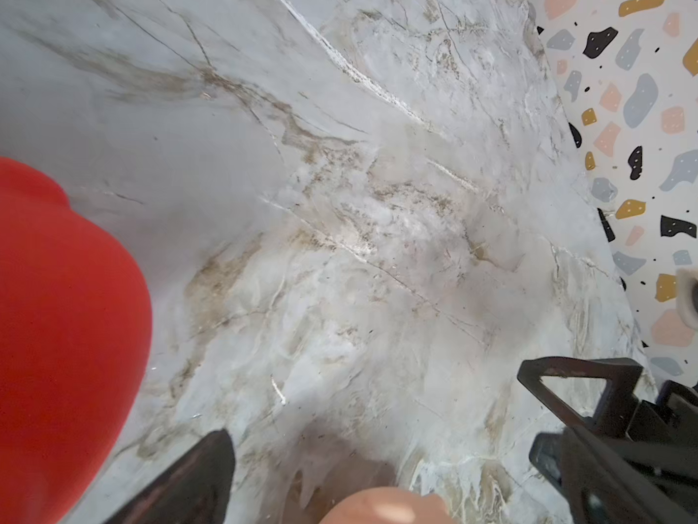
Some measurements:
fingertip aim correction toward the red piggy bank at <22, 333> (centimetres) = 10 to the left and 3 up
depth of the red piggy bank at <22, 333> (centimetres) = 9
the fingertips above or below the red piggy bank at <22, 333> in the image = below
